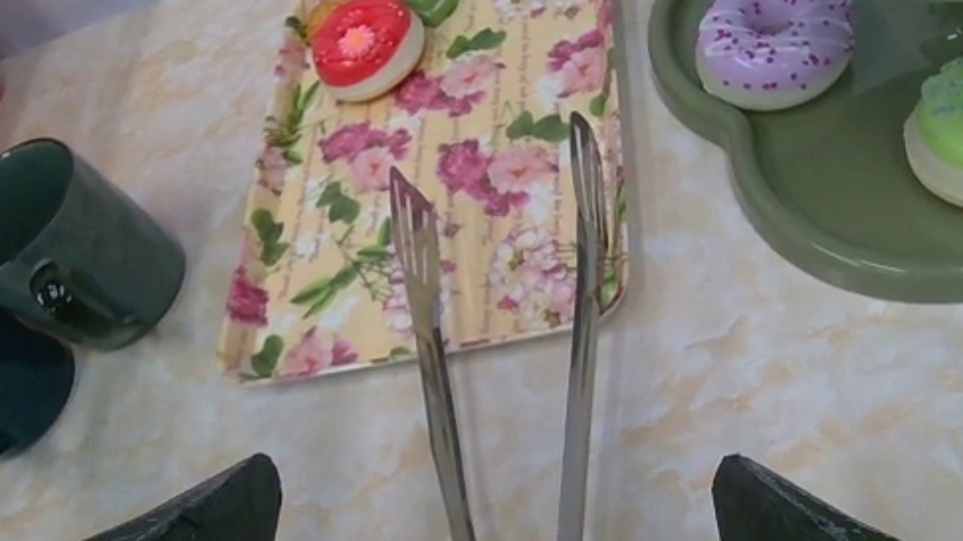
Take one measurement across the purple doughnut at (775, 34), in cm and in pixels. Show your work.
Actual size ≈ 6.5 cm
Edge pixels: (698, 39), (853, 39)
Size in the image = 853 − 698 = 155 px
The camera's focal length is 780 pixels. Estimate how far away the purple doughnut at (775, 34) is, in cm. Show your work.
Depth = focal length × actual size / size in the image = 780 × 6.5 / 155 = 32.7 cm
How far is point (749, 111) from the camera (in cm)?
35.2
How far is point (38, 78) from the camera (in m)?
0.634
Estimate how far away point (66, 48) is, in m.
0.638
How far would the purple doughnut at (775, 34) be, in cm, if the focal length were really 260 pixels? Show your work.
Depth = focal length × actual size / size in the image = 260 × 6.5 / 155 = 10.9 cm
